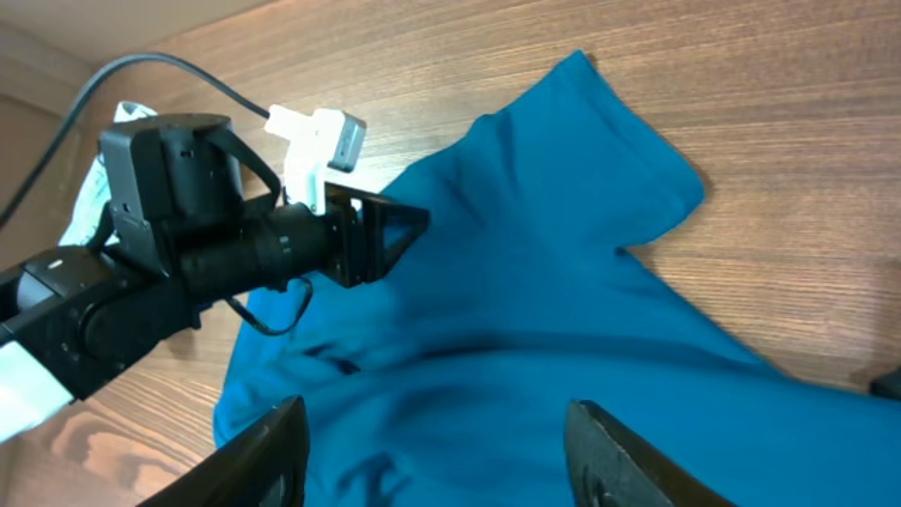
Prompt: Measure the sideways offset of the blue cloth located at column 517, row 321 from the jaws. Use m. Format: JSON Count right as positive.
Response: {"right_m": 0.057}

